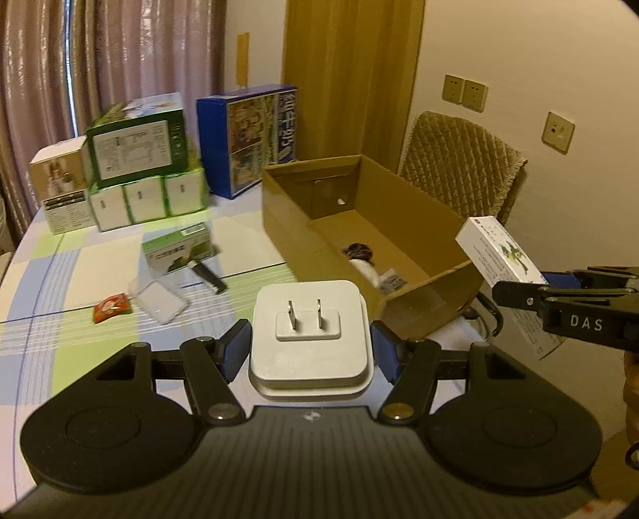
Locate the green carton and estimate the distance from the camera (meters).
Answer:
(178, 250), 0.452 meters

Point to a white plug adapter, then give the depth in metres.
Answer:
(310, 339), 0.133 metres

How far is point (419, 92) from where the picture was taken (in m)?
0.928

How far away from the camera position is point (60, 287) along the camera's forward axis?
0.398 m

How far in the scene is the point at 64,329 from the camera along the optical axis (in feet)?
1.106

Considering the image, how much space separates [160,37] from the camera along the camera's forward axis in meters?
1.036

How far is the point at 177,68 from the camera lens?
3.966 ft

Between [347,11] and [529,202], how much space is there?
77.1 cm

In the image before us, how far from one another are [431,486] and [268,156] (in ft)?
2.491

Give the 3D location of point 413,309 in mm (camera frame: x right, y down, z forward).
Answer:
(112, 61, 311)

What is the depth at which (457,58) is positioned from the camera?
28.68 inches

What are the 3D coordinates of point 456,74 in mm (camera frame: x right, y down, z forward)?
(471, -583, 758)

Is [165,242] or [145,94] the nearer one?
[165,242]

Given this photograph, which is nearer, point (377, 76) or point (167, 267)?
point (167, 267)

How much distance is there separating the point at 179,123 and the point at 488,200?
2.605 feet

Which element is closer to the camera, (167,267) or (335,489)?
(335,489)

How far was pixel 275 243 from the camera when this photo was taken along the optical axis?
530 mm

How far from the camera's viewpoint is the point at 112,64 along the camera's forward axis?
0.992m

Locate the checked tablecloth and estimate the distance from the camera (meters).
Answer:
[80,280], 0.421 meters

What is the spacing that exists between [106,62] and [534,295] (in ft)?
5.581
